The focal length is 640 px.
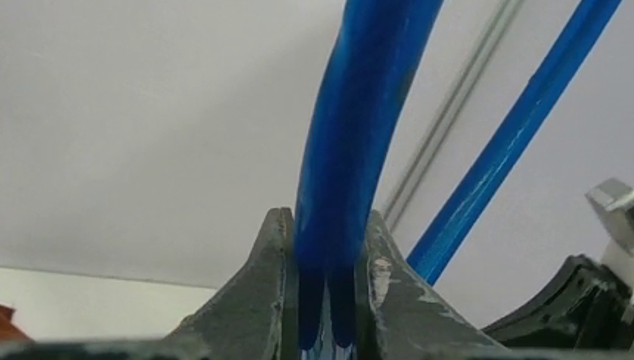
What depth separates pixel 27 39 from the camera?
65.5cm

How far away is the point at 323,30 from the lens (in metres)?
0.875

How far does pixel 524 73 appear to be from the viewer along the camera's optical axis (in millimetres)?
1040

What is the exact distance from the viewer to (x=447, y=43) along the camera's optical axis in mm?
1037

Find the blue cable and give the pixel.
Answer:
(369,52)

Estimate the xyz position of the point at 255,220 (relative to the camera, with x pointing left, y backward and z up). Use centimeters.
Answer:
(9.1, -97.1, -6.0)

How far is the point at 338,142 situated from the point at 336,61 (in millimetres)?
12

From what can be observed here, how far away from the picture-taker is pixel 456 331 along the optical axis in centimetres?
8.1

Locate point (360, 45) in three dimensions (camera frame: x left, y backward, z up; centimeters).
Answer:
(-0.6, -9.0, 1.9)

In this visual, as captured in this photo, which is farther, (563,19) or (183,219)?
(563,19)

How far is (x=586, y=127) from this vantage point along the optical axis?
944mm

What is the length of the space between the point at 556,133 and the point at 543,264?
203mm

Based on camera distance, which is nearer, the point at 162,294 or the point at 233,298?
the point at 233,298

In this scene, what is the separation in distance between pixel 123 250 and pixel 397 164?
484 mm

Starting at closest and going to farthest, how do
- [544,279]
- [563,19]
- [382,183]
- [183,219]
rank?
[183,219] → [544,279] → [563,19] → [382,183]

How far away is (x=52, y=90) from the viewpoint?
2.284 ft

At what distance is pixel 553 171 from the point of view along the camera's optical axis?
0.965 metres

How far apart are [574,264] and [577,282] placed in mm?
20
